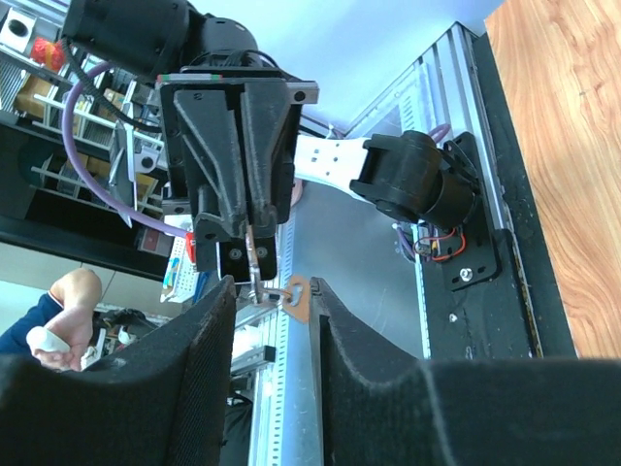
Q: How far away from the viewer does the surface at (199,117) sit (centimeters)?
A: The surface at (199,117) sits about 17.2 cm away.
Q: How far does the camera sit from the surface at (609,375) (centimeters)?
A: Its depth is about 3.5 cm.
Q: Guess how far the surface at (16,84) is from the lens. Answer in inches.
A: Approximately 133.8 in.
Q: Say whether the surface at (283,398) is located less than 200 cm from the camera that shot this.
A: yep
